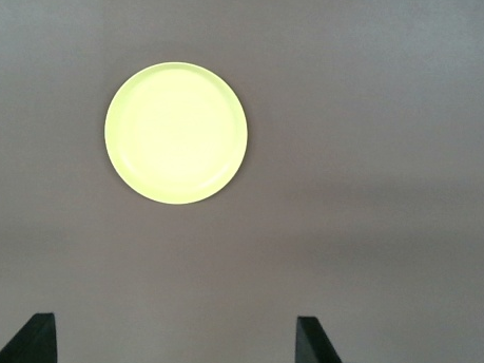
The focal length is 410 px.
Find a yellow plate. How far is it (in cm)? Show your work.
Location: (175, 129)
Endpoints: (104, 132), (247, 132)
Apparent size = 247 - 104 = 143 px
True size: about 18.7 cm
Distance from the camera = focal length * true size / apparent size = 410 * 18.7 / 143 = 53.6 cm
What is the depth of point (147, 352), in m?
0.627
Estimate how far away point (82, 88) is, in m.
0.536
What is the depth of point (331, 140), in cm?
55.2
